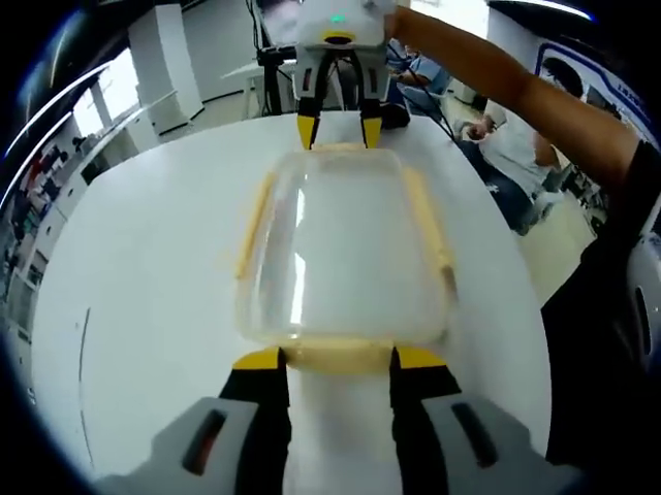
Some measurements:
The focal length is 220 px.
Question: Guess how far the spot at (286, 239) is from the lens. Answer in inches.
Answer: around 7.7in

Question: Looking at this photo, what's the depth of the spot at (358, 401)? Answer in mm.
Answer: around 121mm

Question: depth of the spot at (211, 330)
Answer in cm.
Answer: around 15.0cm

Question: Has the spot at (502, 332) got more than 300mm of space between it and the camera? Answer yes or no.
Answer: no

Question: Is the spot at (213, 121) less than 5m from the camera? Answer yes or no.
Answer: yes

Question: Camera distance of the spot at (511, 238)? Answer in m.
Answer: around 0.194m

